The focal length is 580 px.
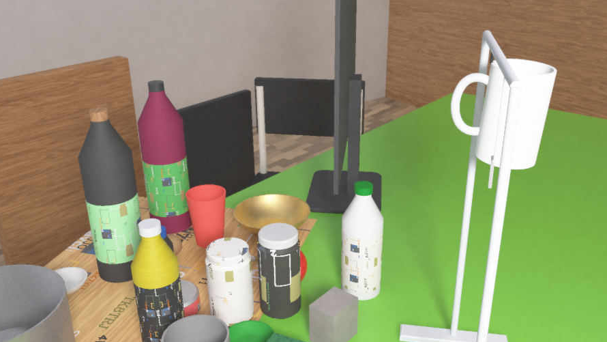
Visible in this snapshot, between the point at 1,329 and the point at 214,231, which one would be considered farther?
the point at 214,231

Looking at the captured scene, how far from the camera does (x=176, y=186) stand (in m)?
1.176

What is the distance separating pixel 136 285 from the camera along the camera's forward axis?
0.818 meters

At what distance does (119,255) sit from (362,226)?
0.435m

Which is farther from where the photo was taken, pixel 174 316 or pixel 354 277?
pixel 354 277

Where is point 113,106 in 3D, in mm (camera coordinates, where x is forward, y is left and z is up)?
(2631, 861, 293)

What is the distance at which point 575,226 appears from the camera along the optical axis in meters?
1.214

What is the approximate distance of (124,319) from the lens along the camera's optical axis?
3.116 feet

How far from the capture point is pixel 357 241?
94.7cm

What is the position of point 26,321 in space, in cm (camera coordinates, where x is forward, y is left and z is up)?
(92.9, 44.3, -24.1)

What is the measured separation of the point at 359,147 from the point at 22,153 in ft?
5.422

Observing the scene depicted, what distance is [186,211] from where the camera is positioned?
1213mm

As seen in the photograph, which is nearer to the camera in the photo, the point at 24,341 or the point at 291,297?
the point at 24,341

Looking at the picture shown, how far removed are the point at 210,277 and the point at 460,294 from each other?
0.377 meters

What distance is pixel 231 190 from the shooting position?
2430 millimetres

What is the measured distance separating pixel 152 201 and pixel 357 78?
1.645ft

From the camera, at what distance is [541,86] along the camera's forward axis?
617 mm
